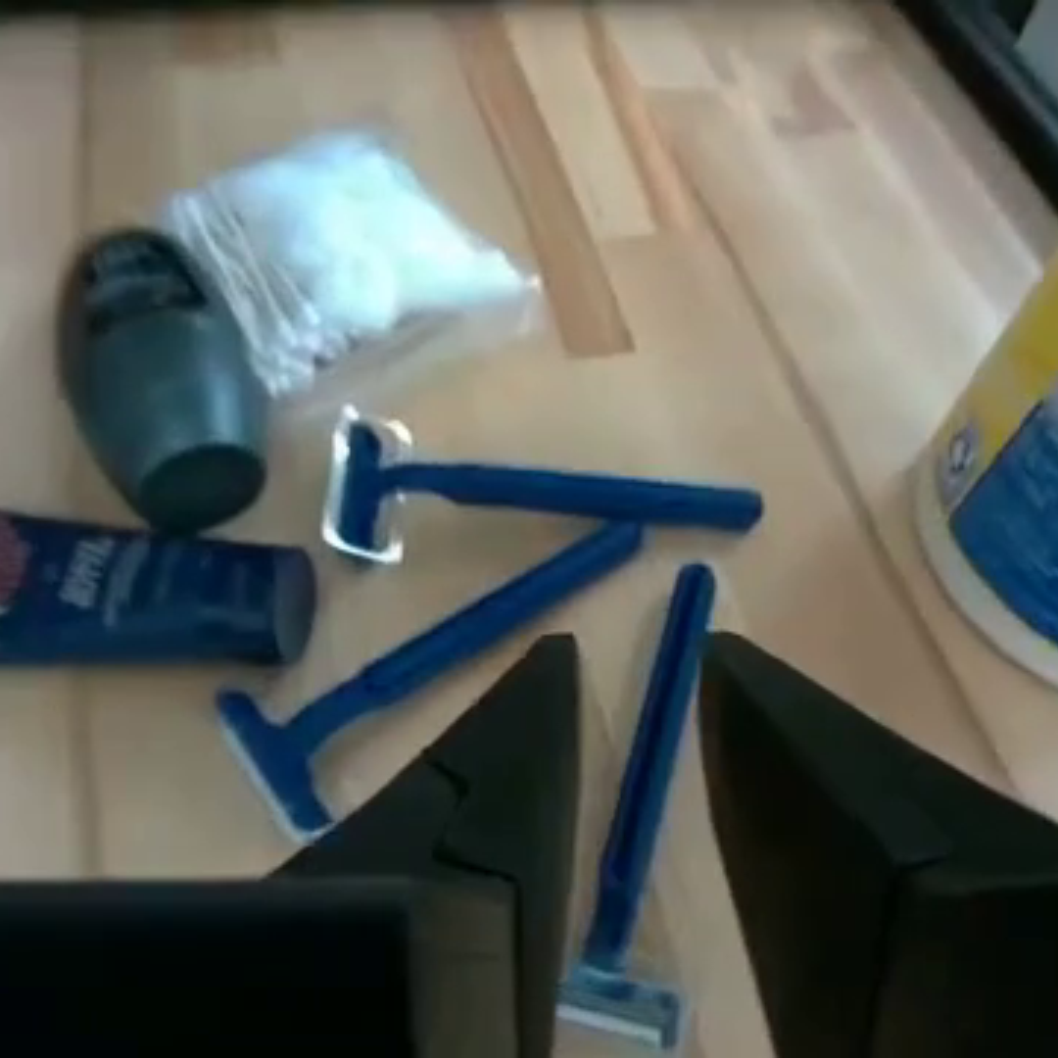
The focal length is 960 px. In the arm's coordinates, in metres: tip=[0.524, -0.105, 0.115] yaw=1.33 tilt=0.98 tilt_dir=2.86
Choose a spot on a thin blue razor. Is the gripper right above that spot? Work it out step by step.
Thin blue razor: at (621, 1003)
Spot straight below the gripper: (581, 927)
Error right in the picture ≈ 0.008 m
Error up in the picture ≈ -0.016 m
Picture right, in the arm's axes = (cos(yaw), sin(yaw)) = (cos(1.33), sin(1.33)) = (0.238, 0.971)
Picture up, in the arm's axes = (-sin(yaw), cos(yaw)) = (-0.971, 0.238)
Move = error right * picture right + error up * picture up = 0.008 * (0.238, 0.971) + (-0.016) * (-0.971, 0.238) = (0.017, 0.004) m
Target = tip + move = (0.524, -0.105) + (0.017, 0.004) = (0.541, -0.101) m
Distance to move = sqrt(0.017^2 + 0.004^2) = 0.017 m
Lined up (within 0.02 m)? 0.017 < 0.02, so yes
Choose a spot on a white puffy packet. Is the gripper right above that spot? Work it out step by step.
White puffy packet: at (368, 289)
Spot straight below the gripper: (581, 927)
Error right in the picture ≈ -0.063 m
Error up in the picture ≈ 0.168 m
Picture right, in the arm's axes = (cos(yaw), sin(yaw)) = (cos(1.33), sin(1.33)) = (0.238, 0.971)
Picture up, in the arm's axes = (-sin(yaw), cos(yaw)) = (-0.971, 0.238)
Move = error right * picture right + error up * picture up = -0.063 * (0.238, 0.971) + 0.168 * (-0.971, 0.238) = (-0.178, -0.021) m
Target = tip + move = (0.524, -0.105) + (-0.178, -0.021) = (0.346, -0.126) m
Distance to move = sqrt((-0.178)^2 + (-0.021)^2) = 0.179 m
Lined up (within 0.02 m)? 0.179 >= 0.02, so no
